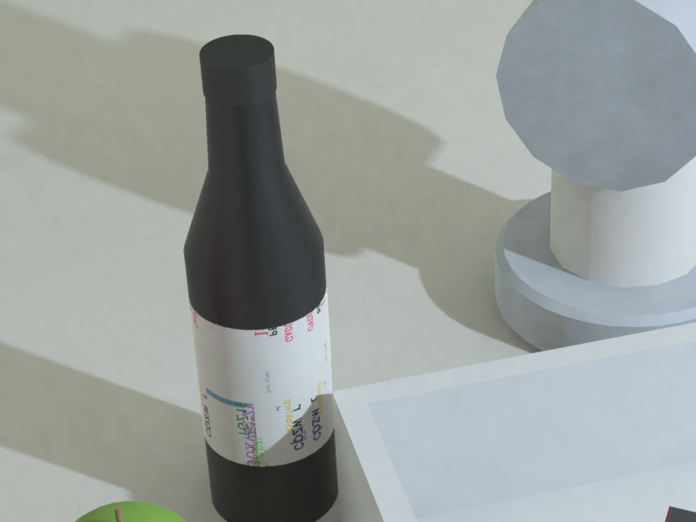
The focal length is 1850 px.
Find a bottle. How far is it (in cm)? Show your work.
Pixel: (258, 304)
Opposite edges: (187, 284), (324, 274)
Span in pixels = sqrt((324 - 187)**2 + (284 - 274)**2) = 137 px
Physical span ~ 5.9 cm
Depth = focal length * physical span / span in pixels = 1850 * 5.9 / 137 = 79.7 cm
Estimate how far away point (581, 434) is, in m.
0.841
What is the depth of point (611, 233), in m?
0.917
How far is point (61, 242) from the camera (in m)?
1.053
